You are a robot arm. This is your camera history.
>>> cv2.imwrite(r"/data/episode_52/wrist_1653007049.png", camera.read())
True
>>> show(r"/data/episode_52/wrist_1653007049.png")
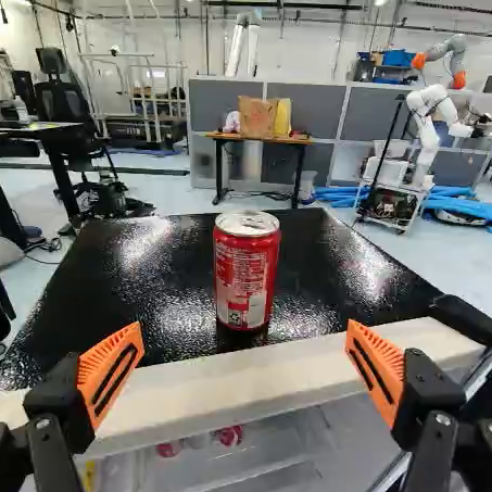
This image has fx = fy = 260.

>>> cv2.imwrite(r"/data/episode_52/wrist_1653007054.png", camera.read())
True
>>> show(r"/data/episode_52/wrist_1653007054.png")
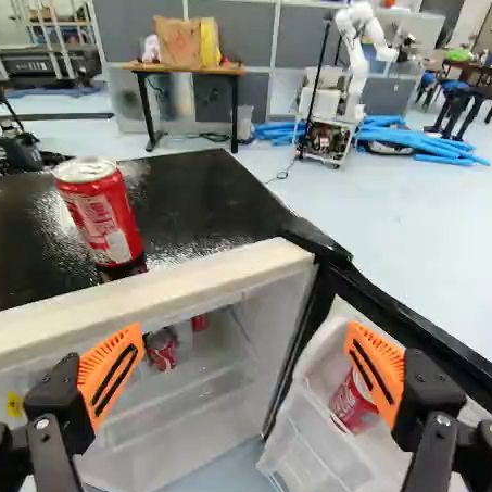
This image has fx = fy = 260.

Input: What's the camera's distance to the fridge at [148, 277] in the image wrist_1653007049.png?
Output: Around 32.3 cm.
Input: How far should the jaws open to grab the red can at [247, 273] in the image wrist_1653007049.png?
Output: 5.3 cm, roughly.
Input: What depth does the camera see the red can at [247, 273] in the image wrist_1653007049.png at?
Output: The camera is 21.2 cm from the red can at [247, 273] in the image wrist_1653007049.png.
